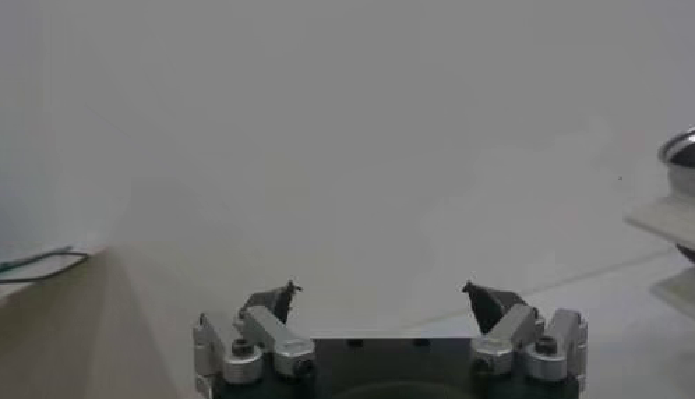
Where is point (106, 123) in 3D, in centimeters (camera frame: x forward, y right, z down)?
(64.1, -33.6, -10.6)

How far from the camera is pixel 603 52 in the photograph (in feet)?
2.086

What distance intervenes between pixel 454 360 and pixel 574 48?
2.014 feet

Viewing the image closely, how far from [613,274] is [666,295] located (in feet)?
1.271

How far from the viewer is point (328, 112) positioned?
2.108 feet

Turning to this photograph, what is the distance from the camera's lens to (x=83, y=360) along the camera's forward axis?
709mm

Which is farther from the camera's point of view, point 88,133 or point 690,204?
point 88,133

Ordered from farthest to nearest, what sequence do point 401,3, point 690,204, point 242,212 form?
point 242,212
point 401,3
point 690,204

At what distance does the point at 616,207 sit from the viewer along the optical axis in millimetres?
681

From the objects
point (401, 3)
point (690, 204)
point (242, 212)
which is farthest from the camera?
point (242, 212)

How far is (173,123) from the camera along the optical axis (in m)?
0.642

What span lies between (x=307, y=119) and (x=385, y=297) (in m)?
0.290

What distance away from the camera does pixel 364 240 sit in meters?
0.681

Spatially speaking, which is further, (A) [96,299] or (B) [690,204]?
(A) [96,299]

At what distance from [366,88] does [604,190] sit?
38.7 cm

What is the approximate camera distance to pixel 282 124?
0.645m

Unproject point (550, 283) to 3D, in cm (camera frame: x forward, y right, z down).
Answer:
(69.9, 31.2, 12.9)

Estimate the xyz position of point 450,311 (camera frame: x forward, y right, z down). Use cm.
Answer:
(70.5, 15.8, 17.2)

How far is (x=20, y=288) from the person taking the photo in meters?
0.497

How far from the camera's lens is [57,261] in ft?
1.884

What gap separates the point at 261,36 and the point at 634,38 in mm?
525

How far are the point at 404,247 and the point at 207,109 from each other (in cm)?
34.4
